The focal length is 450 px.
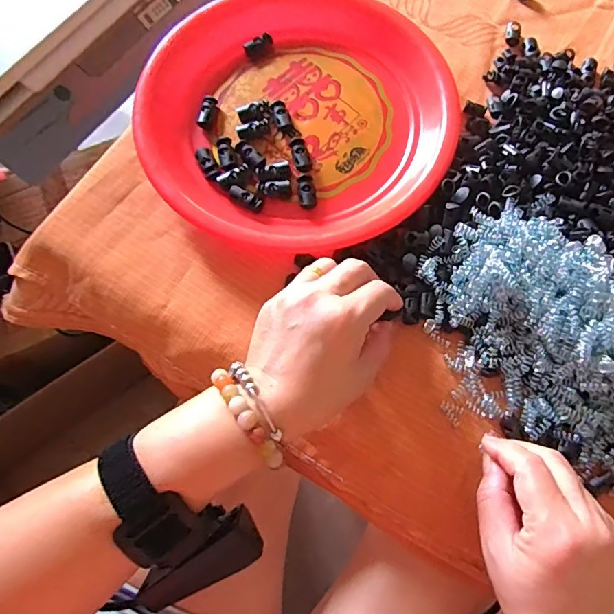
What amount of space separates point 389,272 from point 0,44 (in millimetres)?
397

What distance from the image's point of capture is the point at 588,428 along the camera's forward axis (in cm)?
29.0

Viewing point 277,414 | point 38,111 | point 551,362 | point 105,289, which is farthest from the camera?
point 38,111

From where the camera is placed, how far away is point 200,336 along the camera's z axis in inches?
13.81

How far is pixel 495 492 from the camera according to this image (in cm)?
26.9

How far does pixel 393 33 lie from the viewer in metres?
0.40

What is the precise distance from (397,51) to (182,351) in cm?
31.9

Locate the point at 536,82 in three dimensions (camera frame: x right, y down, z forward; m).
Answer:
(0.206, -0.202, 0.375)

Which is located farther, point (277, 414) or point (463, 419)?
point (463, 419)

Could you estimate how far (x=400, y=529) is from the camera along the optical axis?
1.074 feet

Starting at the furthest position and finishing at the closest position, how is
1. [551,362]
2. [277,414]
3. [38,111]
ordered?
[38,111]
[551,362]
[277,414]

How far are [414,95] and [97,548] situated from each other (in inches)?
15.55

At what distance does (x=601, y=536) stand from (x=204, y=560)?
23.0cm

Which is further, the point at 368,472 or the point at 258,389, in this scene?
the point at 368,472

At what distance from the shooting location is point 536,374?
0.30 meters

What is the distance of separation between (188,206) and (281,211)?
0.229ft

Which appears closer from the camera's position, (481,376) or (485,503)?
(485,503)

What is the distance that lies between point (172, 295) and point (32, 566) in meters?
0.18

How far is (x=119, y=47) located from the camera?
0.55 metres

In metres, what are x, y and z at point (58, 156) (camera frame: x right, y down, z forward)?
(-0.285, -0.176, 0.570)

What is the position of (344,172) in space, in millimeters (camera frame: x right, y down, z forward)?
(33, -114, 378)

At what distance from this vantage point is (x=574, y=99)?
34.9cm

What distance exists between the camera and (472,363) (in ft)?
1.04
